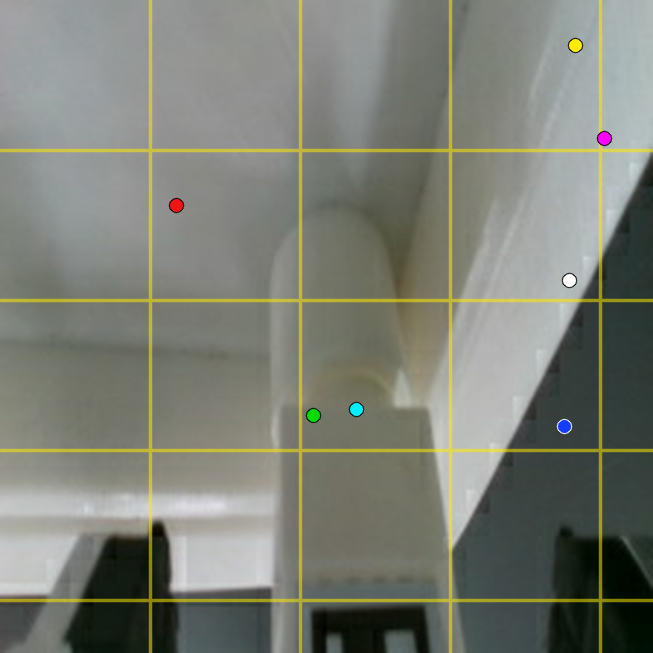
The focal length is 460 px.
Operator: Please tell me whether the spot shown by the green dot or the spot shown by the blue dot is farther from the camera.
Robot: the spot shown by the blue dot
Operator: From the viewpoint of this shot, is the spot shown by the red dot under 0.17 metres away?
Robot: yes
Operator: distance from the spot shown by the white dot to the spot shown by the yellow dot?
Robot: roughly 0.032 metres
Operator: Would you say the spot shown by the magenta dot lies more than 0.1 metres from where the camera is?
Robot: no
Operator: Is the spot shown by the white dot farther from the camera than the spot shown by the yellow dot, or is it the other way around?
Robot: the spot shown by the white dot
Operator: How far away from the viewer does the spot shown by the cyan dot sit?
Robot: roughly 0.095 metres
